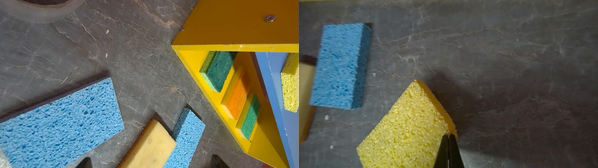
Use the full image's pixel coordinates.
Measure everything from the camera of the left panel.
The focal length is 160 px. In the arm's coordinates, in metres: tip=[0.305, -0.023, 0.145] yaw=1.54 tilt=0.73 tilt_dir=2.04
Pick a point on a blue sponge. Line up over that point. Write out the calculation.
Blue sponge: at (57, 130)
Spot straight below the gripper: (86, 107)
Error right in the picture ≈ -0.031 m
Error up in the picture ≈ -0.017 m
Picture right, in the arm's axes = (cos(yaw), sin(yaw)) = (cos(1.54), sin(1.54)) = (0.031, 1.000)
Picture up, in the arm's axes = (-sin(yaw), cos(yaw)) = (-1.000, 0.031)
Move = error right · picture right + error up · picture up = -0.031 · (0.031, 1.000) + (-0.017) · (-1.000, 0.031) = (0.016, -0.032) m
New position = tip + move = (0.305, -0.023) + (0.016, -0.032) = (0.321, -0.055) m
Length of the move = √(0.016² + (-0.032)²) = 0.036 m
Lined up to begin with (within 0.02 m)? 0.036 ≥ 0.02, so no
